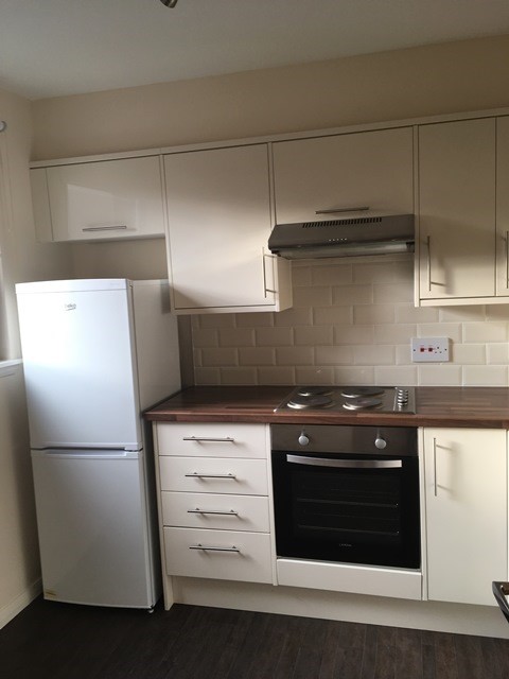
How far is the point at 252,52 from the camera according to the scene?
243cm

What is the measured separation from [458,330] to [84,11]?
211cm

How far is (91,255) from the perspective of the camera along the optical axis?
120 inches

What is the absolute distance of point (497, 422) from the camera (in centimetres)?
204

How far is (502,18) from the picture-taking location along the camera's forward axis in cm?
221

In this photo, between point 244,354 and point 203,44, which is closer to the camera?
point 203,44

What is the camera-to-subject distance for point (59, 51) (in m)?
2.31

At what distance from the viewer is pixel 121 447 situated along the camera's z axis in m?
2.40

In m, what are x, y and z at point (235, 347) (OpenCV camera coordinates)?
(-0.10, 0.04, 2.91)

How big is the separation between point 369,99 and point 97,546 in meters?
2.46

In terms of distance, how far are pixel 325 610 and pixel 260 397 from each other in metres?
1.00

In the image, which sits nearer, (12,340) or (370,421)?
(370,421)

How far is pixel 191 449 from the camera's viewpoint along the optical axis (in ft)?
7.93

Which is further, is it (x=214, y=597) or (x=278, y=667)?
(x=214, y=597)

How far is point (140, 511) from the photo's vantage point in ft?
7.93

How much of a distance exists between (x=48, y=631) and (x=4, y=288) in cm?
161

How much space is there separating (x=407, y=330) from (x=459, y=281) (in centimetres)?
40

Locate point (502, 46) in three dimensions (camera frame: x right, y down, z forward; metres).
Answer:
(1.10, -1.30, 2.36)

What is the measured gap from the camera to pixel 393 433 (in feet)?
7.10

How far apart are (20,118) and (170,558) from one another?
7.72 ft

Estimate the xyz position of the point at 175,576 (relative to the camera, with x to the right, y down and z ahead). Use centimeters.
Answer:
(-38, 114, 256)
